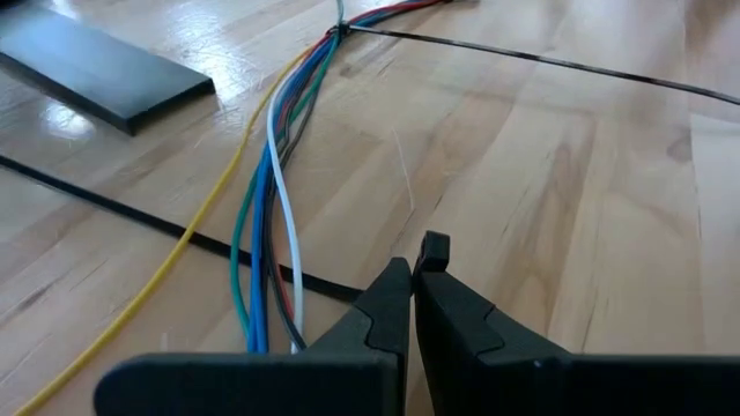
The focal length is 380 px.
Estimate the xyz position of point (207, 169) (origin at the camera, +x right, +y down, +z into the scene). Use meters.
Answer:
(-0.072, -0.018, 0.162)

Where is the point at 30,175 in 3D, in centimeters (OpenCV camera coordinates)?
(-14.4, -1.5, 15.6)

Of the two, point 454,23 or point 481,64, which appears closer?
point 481,64

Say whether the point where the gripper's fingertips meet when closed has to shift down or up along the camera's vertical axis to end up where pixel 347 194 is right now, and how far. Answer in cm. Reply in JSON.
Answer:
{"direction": "up", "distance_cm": 2.6}

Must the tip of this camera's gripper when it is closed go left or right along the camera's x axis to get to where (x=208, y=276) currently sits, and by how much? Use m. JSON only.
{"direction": "left", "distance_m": 0.065}

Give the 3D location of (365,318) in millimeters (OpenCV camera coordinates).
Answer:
(-1, 20, 69)

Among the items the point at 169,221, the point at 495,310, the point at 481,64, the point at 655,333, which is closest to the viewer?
the point at 495,310

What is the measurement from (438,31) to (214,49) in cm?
15.6

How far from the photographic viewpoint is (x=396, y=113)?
0.196 meters

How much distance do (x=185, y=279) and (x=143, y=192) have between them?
5.1 cm

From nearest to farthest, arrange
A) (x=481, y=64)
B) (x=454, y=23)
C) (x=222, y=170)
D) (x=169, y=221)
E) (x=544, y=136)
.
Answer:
1. (x=169, y=221)
2. (x=222, y=170)
3. (x=544, y=136)
4. (x=481, y=64)
5. (x=454, y=23)

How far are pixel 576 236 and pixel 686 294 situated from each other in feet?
0.126

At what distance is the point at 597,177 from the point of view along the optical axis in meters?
0.167

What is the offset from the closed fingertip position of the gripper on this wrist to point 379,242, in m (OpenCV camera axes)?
(-0.007, -0.008, 0.029)

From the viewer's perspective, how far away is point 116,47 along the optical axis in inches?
8.51

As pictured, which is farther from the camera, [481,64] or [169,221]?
[481,64]

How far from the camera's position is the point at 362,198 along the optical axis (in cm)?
15.3

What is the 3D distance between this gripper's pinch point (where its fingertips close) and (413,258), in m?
0.025

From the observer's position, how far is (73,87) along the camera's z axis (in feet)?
0.612

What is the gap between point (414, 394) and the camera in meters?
0.103

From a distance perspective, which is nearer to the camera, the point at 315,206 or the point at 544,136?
the point at 315,206

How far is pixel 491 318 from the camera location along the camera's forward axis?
69 millimetres

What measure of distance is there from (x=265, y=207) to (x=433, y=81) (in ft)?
0.429

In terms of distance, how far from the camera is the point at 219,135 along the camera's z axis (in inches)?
7.02

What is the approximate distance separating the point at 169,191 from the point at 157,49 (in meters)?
0.141

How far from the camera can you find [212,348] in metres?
0.109

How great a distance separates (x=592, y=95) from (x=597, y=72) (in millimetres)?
33
